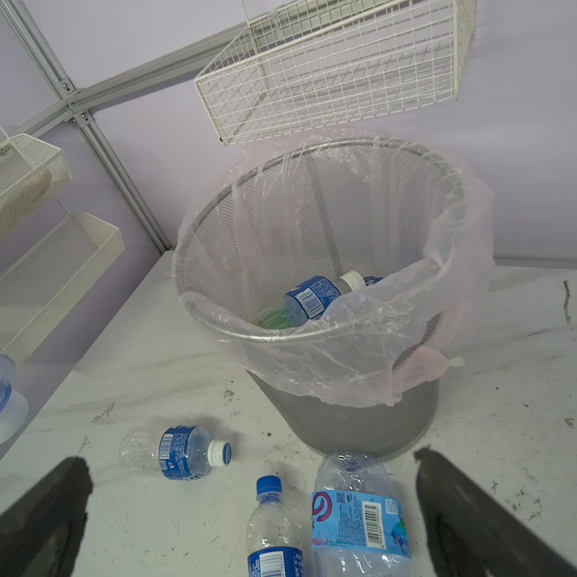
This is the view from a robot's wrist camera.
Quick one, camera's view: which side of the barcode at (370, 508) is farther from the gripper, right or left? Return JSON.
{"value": "right"}

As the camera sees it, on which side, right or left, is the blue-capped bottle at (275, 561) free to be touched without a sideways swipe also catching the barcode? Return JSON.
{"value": "left"}

